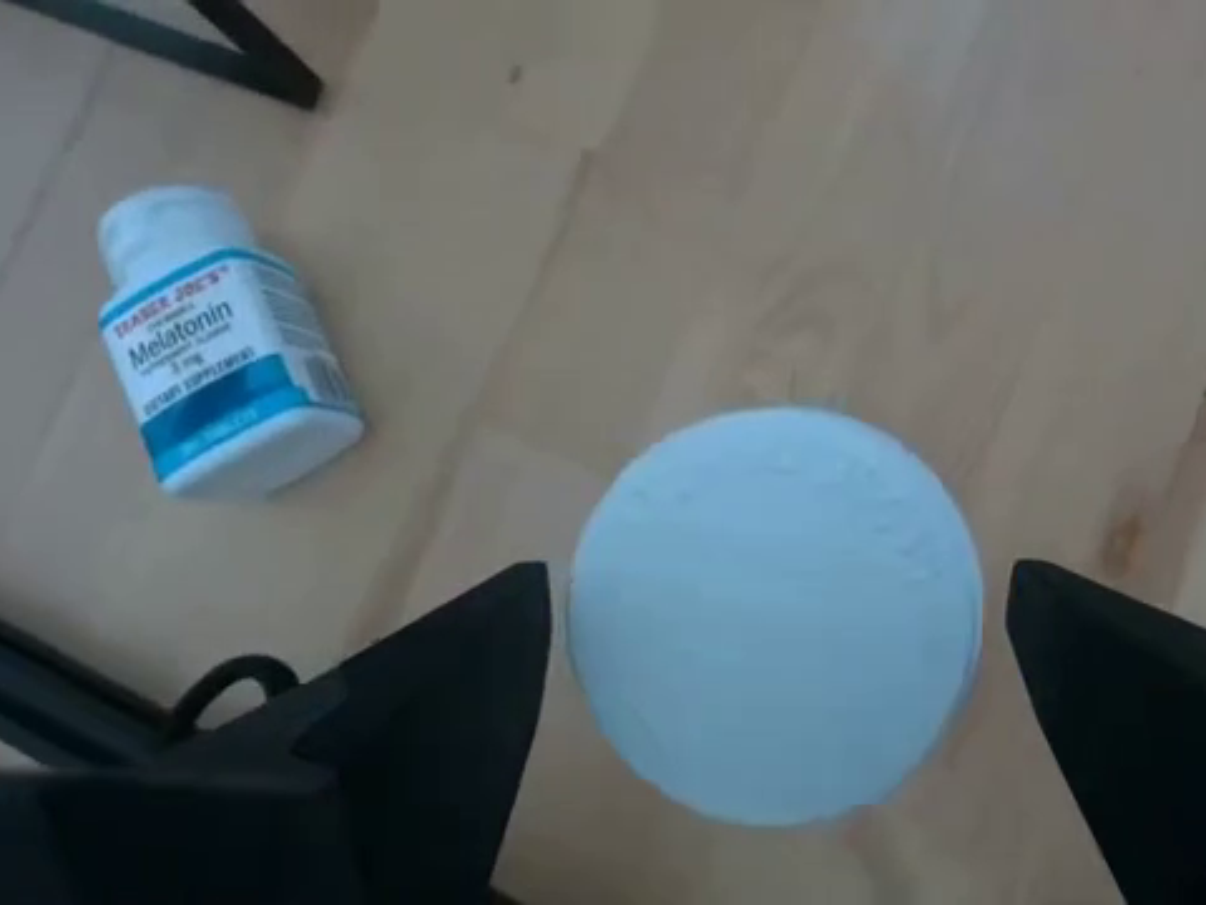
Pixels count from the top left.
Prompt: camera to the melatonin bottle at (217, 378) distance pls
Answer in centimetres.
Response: about 22.0 cm

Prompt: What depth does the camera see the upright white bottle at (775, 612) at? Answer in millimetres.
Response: about 99 mm

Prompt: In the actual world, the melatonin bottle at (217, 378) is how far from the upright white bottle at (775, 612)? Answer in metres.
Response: about 0.190 m

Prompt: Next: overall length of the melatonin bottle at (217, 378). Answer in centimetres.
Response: about 9.2 cm

